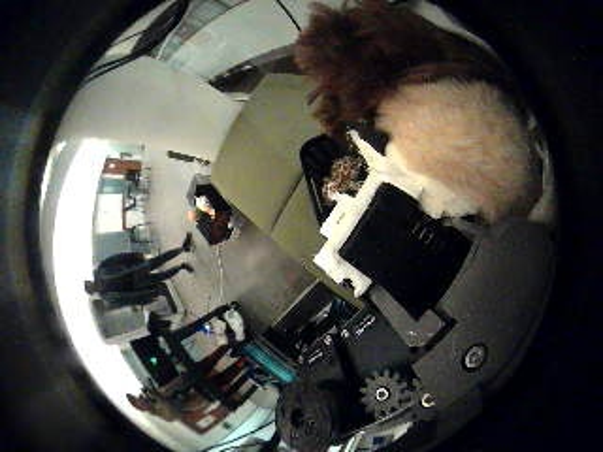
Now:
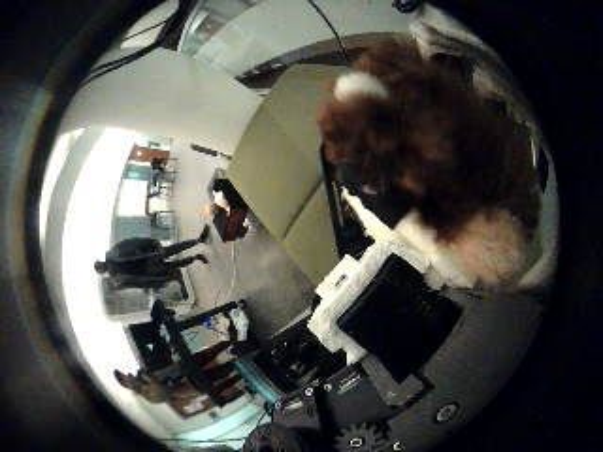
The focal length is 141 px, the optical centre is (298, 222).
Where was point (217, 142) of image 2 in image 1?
[199, 147]
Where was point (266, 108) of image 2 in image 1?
[246, 111]
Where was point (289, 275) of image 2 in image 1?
[276, 272]
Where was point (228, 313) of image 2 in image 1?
[223, 316]
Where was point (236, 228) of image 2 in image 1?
[222, 231]
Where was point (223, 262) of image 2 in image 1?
[208, 268]
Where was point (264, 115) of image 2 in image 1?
[245, 118]
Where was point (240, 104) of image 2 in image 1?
[221, 110]
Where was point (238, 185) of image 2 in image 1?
[222, 187]
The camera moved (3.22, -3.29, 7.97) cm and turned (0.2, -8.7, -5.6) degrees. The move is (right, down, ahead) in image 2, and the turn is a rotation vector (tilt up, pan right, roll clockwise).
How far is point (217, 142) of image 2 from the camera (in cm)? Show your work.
In image 1: (199, 147)
Lens distortion: too large to triangulate
Depth by eye: about 84.6 cm
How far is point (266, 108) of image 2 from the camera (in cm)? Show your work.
In image 1: (246, 111)
Lens distortion: too large to triangulate
Depth by eye: about 61.2 cm
